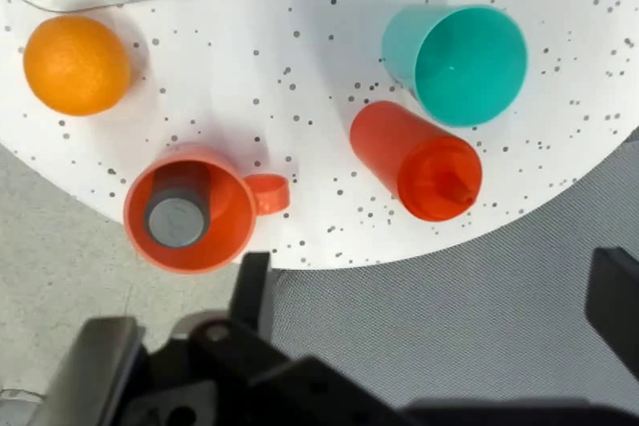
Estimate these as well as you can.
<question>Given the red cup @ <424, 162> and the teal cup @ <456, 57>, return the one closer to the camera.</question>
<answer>the red cup</answer>
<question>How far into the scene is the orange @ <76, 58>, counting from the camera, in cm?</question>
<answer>approx. 23.1 centimetres</answer>
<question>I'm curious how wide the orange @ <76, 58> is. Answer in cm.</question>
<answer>approx. 3.9 centimetres</answer>
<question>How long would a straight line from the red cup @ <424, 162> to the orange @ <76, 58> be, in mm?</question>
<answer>approx. 142 millimetres</answer>
